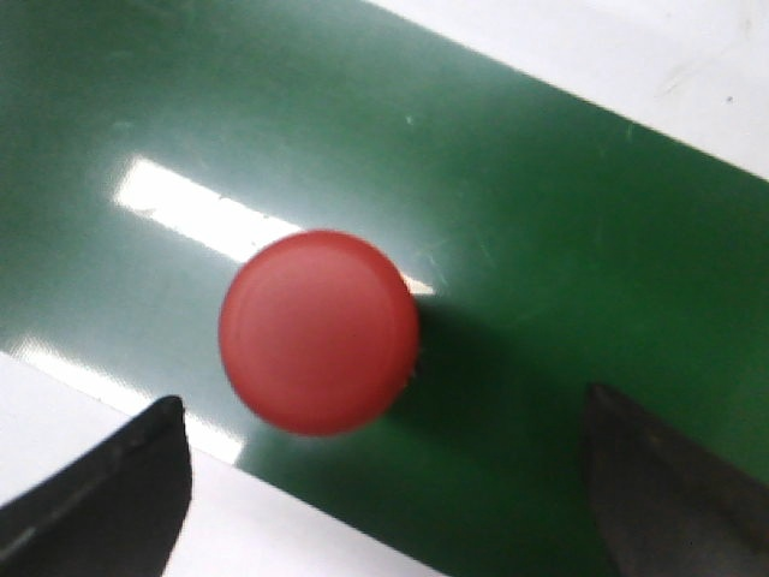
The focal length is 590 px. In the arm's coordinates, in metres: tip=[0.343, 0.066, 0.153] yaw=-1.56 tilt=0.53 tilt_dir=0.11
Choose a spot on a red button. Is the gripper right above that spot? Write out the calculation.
Red button: at (319, 325)
Where the gripper would land: (402, 414)
Offset right in the image ≈ -0.013 m
Offset up in the image ≈ 0.021 m
Image right, in the arm's axes = (cos(yaw), sin(yaw)) = (cos(-1.56), sin(-1.56)) = (0.011, -1.000)
Image up, in the arm's axes = (-sin(yaw), cos(yaw)) = (1.000, 0.011)
Move = offset right × image right + offset up × image up = -0.013 × (0.011, -1.000) + 0.021 × (1.000, 0.011) = (0.021, 0.013) m
Goal = tip + move = (0.343, 0.066) + (0.021, 0.013) = (0.364, 0.079) m
Distance to move = √(0.021² + 0.013²) = 0.025 m
Lined up (within 0.02 m)? 0.025 ≥ 0.02, so no
